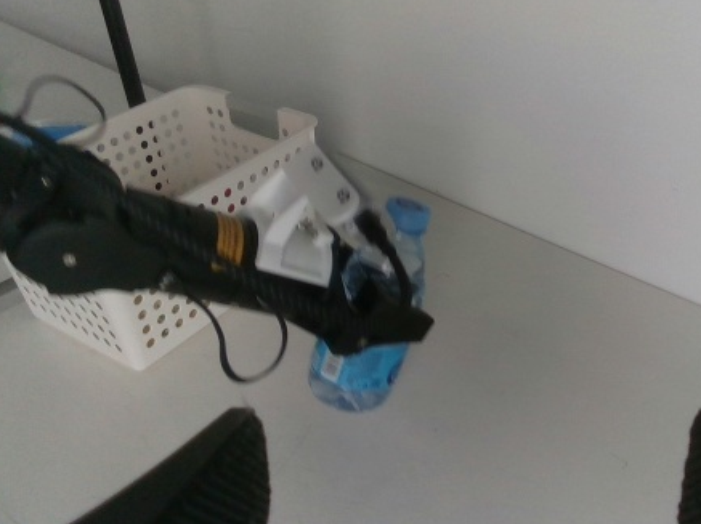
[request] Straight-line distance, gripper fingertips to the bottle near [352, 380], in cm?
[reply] 38.6 cm.
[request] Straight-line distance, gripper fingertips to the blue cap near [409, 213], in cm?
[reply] 37.3 cm.
